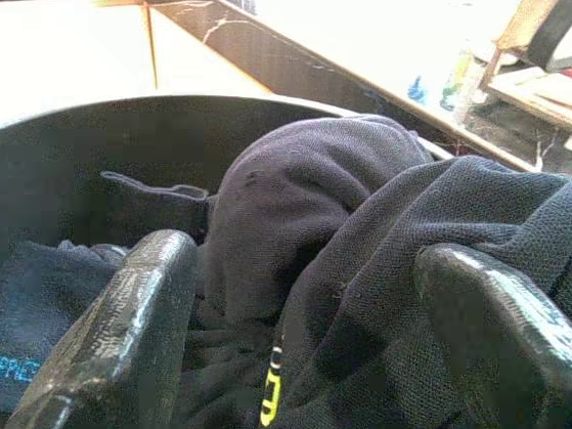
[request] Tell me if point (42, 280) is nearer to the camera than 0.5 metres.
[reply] Yes
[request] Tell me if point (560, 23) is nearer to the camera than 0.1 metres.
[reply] No
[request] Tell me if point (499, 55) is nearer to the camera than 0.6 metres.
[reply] Yes
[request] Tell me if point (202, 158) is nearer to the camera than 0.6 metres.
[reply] Yes
